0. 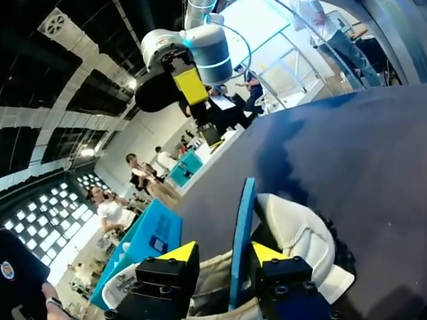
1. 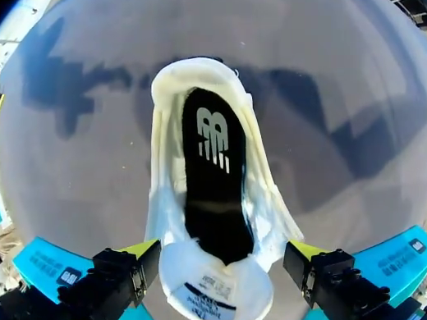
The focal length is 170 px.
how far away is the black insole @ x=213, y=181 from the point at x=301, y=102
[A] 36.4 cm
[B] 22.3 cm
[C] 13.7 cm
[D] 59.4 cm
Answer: [C] 13.7 cm
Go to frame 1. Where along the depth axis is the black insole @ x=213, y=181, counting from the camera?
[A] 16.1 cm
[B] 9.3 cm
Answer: [A] 16.1 cm
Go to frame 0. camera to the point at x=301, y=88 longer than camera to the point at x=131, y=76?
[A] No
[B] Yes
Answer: [A] No
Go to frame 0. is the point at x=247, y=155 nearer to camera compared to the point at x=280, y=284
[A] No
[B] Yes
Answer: [A] No
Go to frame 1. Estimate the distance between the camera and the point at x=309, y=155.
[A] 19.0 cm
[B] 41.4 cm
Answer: [A] 19.0 cm
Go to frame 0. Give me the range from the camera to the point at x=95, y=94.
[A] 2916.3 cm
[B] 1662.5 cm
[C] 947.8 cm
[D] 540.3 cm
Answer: [D] 540.3 cm
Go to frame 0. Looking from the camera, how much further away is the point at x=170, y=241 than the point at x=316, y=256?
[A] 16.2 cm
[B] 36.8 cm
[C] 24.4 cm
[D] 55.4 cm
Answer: [B] 36.8 cm
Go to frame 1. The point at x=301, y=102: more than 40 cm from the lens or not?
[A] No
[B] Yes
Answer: [A] No
